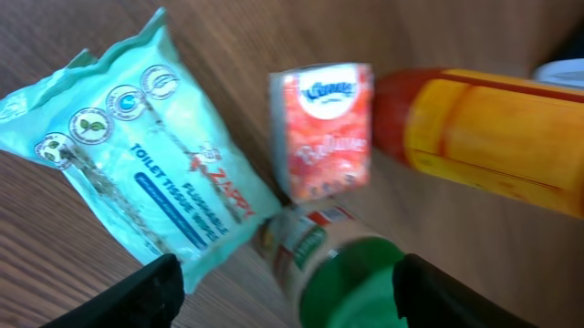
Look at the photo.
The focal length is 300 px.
[request] To widen the gap between the green packet seen at 116,122 and the small red-and-white packet seen at 321,94 by moving only the green packet seen at 116,122, should it be shoved left or right in the image?
A: right
B: left
[reply] B
[request] If this photo were flipped vertically, would the bottle seen at 481,128 appear on the right or left side of the gripper?
A: left
B: right
[reply] B
[request] If the arm must stay on the far side of the green packet seen at 116,122 from the small red-and-white packet seen at 321,94, which side of the green packet seen at 116,122 should it be on, left or right?
A: right
B: left
[reply] B
[request] Scanning sideways across the image, starting from which edge, right or left, would the bottle seen at 481,128 turn up later?
A: right
B: left
[reply] B
